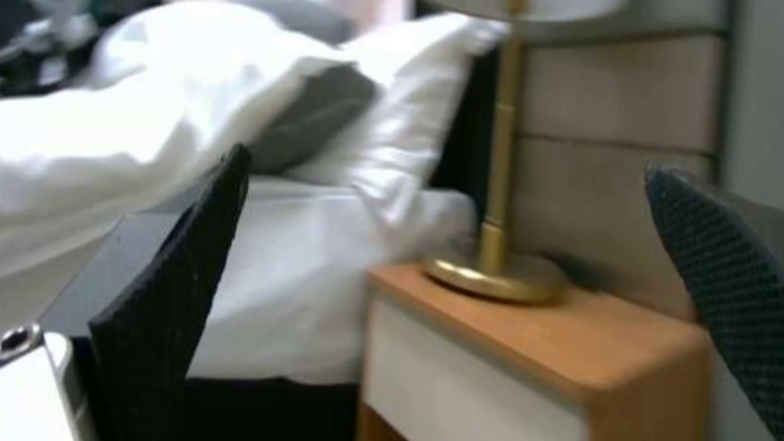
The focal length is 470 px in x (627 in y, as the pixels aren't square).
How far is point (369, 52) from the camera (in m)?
0.964
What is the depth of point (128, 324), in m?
0.076
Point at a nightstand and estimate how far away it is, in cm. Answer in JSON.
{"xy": [529, 373], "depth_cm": 50.8}
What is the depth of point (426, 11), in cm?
106.5
